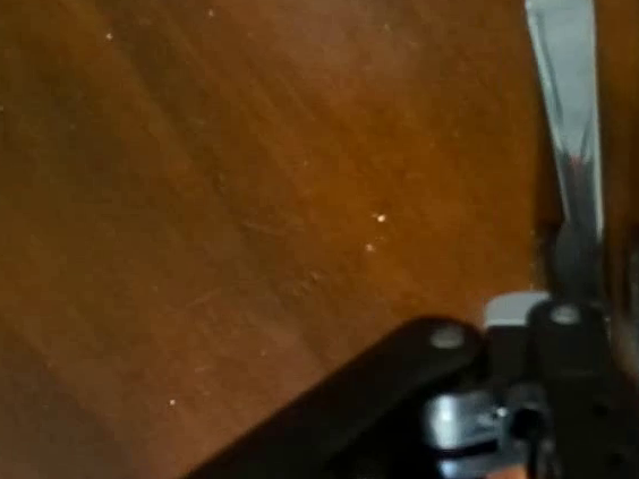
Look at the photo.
Camera distance of the teaspoon seen at (x=565, y=68) in metres? Leave out the unit.
=> 0.164
Using depth, how far is the teaspoon seen at (x=565, y=68) from point (x=303, y=351) in metres? Leave out the unit.
=> 0.081
Find the depth of point (x=11, y=334). [metres] Leave out the unit.
=> 0.188
Point (x=389, y=165) — depth in metres? Leave out the unit.
=> 0.173
What is the true 3D distance from point (x=326, y=187) to point (x=153, y=290) in metres? Leave out the unit.
=> 0.042
In this picture, how far from the camera is point (x=602, y=133) in metres? Leave out the unit.
=> 0.166
